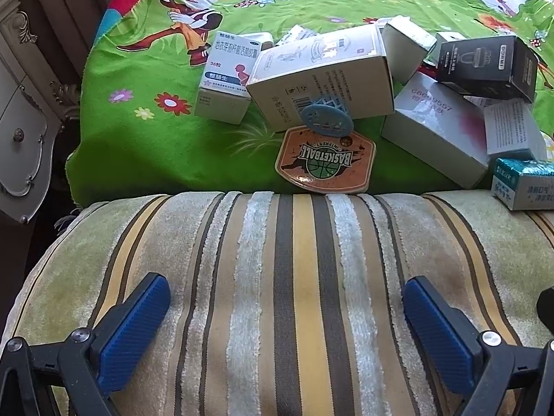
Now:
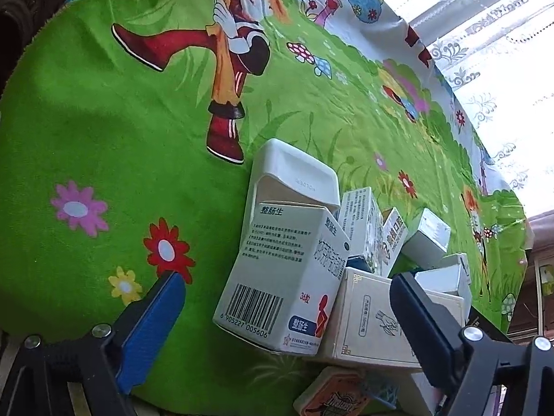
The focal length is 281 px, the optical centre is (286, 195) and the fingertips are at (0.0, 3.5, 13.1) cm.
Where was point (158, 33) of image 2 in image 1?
[142, 39]
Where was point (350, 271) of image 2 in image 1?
[261, 52]
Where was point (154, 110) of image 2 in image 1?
[149, 60]
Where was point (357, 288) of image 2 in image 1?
[265, 54]
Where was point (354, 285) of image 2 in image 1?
[263, 54]
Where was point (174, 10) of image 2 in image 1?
[146, 29]
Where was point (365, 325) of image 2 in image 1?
[269, 64]
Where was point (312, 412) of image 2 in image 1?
[291, 168]
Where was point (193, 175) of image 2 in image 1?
[184, 77]
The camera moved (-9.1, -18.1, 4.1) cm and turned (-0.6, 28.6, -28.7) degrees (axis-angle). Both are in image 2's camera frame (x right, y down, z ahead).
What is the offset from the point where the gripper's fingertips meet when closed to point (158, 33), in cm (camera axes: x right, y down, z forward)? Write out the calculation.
In image 1: (142, 39)
Lens distortion: too large to triangulate
Estimated depth ~ 13.3 cm
Right of the camera ~ -7.5 cm
Down from the camera ~ -9.5 cm
From the fingertips = (right, down, depth) - fingertips = (-7.5, -9.5, 13.3) - (0.0, 3.5, 13.1) = (-7.5, -13.0, 0.2) cm
Between the fingers? no
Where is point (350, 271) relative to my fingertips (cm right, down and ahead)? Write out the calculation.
In image 1: (261, 52)
Lens distortion: too large to triangulate
Estimated depth ~ 14.5 cm
Right of the camera ~ 3.4 cm
Down from the camera ~ 4.1 cm
From the fingertips = (right, down, depth) - fingertips = (3.4, 4.1, 14.5) - (0.0, 3.5, 13.1) = (3.4, 0.6, 1.4) cm
Between the fingers? maybe
